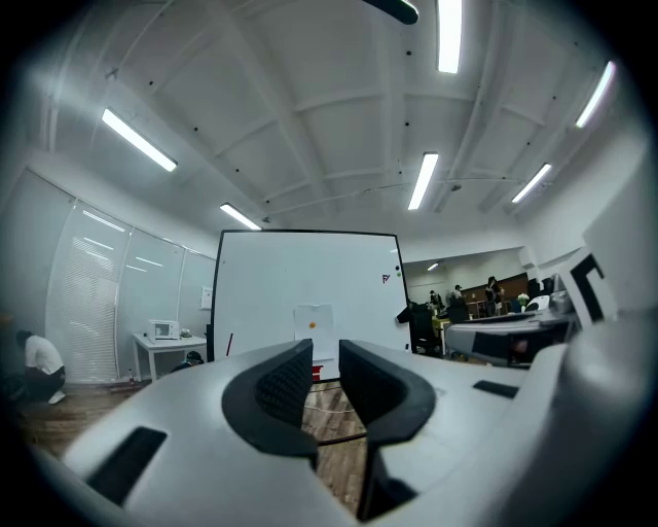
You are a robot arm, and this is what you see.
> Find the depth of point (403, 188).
Estimated at 3.38 meters.
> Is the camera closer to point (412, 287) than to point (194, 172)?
No.
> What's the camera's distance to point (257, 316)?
About 0.80 meters from the camera.
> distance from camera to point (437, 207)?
I'd say 3.71 meters.
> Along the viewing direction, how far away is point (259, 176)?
The depth is 2.96 meters.
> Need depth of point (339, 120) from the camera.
I'd estimate 2.01 meters.
